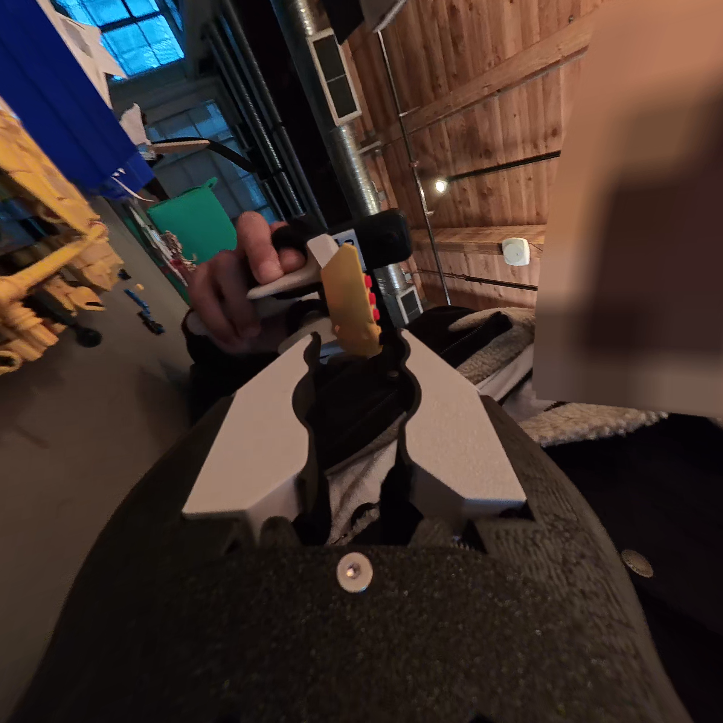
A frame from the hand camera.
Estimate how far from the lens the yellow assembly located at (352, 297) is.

~13.1 centimetres

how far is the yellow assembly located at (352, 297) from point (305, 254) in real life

~8.2 centimetres

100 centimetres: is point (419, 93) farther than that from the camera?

yep

